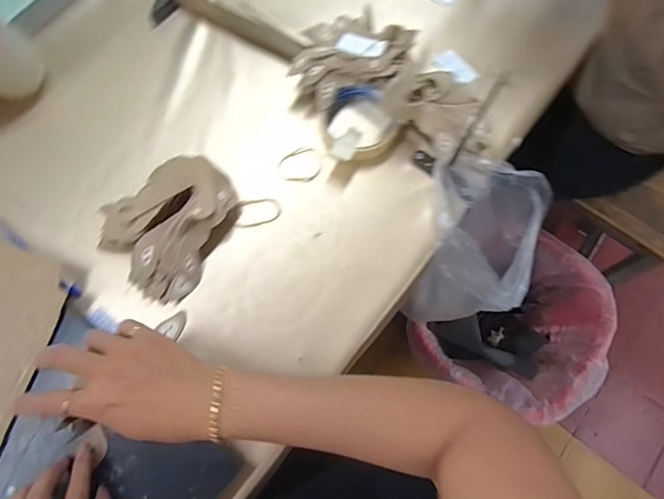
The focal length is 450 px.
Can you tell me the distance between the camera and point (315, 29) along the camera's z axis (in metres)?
0.523

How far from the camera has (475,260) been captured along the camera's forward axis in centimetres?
51.1

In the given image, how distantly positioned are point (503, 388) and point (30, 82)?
0.850 m

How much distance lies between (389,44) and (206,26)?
0.757 feet

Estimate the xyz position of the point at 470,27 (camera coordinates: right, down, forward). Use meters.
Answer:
(0.177, -0.283, 0.576)

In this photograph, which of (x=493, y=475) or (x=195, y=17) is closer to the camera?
(x=493, y=475)

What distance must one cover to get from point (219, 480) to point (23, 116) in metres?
0.452

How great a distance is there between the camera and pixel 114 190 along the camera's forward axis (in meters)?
0.497

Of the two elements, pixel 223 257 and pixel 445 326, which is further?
pixel 445 326

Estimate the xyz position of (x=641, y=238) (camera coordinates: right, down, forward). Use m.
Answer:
(0.503, -0.018, 0.734)

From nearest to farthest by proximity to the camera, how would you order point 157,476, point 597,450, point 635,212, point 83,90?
point 157,476
point 83,90
point 635,212
point 597,450

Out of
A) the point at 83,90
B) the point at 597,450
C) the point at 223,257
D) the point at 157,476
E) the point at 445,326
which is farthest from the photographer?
the point at 597,450

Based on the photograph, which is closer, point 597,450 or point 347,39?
point 347,39

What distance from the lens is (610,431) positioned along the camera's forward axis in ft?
3.805

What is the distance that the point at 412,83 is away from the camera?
46.1cm

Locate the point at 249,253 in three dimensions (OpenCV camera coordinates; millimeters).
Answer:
(-87, 5, 479)

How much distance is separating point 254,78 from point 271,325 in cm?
29.4

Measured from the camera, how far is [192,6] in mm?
552

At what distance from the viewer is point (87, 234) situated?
1.571 ft

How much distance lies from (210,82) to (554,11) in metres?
0.434

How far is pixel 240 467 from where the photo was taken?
42.9cm

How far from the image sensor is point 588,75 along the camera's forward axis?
570 mm

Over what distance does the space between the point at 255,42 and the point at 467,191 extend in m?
0.311
